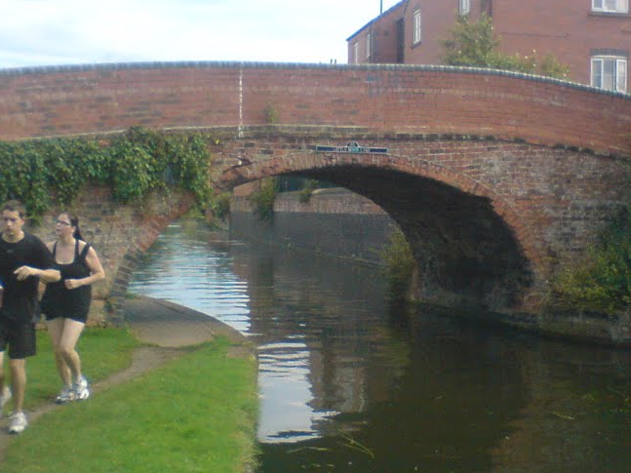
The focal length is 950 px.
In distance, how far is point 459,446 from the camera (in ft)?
31.5

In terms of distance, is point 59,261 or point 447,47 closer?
point 59,261

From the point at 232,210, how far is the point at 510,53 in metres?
37.3

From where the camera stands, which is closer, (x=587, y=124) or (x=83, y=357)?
(x=83, y=357)

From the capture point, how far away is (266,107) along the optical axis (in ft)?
51.9

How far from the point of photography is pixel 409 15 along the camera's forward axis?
35.1 m

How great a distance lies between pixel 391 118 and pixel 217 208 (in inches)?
137

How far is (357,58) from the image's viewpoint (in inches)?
1775

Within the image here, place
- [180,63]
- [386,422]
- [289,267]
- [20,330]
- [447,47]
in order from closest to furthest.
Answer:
[20,330]
[386,422]
[180,63]
[447,47]
[289,267]

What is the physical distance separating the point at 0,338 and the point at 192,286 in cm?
1911

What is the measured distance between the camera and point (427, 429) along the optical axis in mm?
10304

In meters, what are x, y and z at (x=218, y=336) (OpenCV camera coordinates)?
(-1.39, 1.45, 13.91)

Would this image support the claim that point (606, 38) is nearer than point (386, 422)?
No

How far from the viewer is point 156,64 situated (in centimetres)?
1524

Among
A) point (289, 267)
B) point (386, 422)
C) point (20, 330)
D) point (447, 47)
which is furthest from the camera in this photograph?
point (289, 267)

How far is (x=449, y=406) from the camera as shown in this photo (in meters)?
11.5

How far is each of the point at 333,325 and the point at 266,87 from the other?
5.28m

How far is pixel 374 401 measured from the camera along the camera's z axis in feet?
38.6

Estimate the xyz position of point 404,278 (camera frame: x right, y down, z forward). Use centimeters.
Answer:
(231, 109, 2468)

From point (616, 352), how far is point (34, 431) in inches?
406

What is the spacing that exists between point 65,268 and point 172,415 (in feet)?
5.53

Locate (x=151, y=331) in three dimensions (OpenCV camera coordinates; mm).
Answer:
(-2500, 1444, 14734)

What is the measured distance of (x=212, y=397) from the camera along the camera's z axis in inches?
371
